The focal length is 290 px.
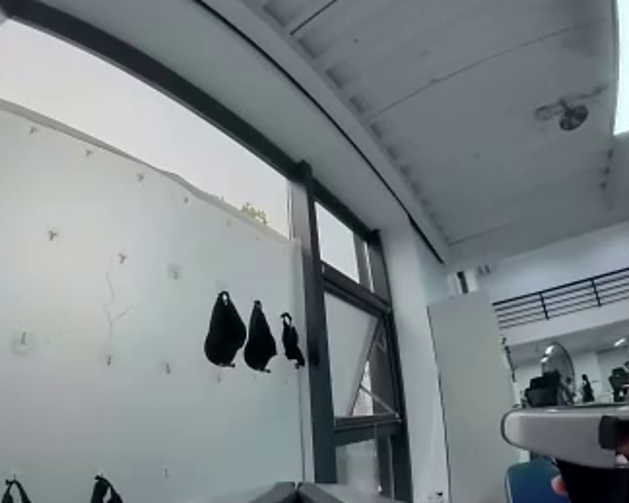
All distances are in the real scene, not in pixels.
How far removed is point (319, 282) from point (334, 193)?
0.869 metres

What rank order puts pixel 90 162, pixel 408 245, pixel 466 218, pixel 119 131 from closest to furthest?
pixel 90 162
pixel 119 131
pixel 408 245
pixel 466 218

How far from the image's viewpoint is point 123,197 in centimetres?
86.8

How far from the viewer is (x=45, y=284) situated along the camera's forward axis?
573mm

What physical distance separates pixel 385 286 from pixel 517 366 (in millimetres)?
6025

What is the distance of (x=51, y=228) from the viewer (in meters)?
0.641

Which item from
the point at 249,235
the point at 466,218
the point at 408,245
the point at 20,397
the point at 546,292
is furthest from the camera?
the point at 546,292

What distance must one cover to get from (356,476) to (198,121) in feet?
6.887

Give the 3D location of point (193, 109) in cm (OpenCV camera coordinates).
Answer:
(-55.2, -69.9, 134.3)

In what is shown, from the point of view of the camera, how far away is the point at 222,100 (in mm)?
1429

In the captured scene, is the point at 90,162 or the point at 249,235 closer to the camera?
the point at 90,162

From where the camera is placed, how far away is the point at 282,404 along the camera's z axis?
103.1 cm

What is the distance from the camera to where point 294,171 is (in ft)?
5.936

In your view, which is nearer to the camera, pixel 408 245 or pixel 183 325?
pixel 183 325

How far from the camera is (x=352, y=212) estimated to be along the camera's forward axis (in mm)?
2282

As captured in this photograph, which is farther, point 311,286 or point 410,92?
point 410,92

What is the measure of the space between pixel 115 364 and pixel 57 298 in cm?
23.1

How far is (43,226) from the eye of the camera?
62.6cm

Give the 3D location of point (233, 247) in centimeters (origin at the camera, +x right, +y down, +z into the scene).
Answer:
(-32.4, -2.3, 118.1)

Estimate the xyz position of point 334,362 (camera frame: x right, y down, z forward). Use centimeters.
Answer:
(11.5, 57.7, 146.7)

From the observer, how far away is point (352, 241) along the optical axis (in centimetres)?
231.9

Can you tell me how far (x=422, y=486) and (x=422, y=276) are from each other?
145.1 centimetres

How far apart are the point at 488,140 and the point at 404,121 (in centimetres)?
66.7
